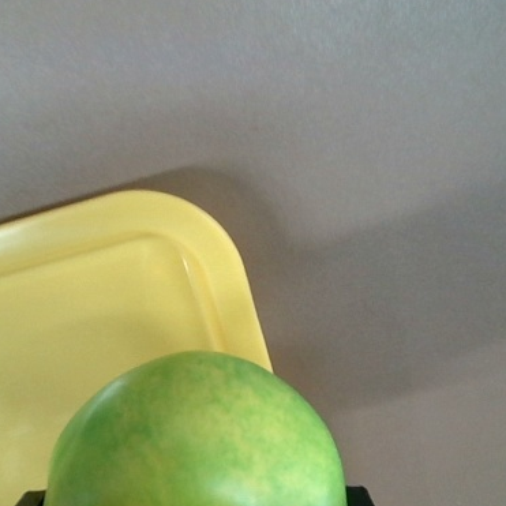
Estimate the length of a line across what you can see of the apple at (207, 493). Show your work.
True size ≈ 7.2 cm
Edges: (45, 493), (344, 493)
Size in pixels = 344 - 45 = 299 px
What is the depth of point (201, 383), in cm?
12.7
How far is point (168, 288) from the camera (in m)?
0.218
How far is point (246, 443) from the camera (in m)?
0.119
